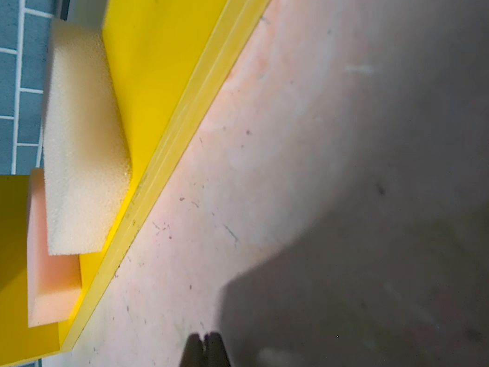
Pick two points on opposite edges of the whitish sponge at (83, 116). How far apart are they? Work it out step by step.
Physical size ≈ 11.7 cm
Edge pixels: (78, 26), (91, 252)
Size in pixels = √((91 - 78)² + (252 - 26)²) = 226 px
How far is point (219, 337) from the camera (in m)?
0.09
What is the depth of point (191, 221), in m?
0.12
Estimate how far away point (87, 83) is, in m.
0.16
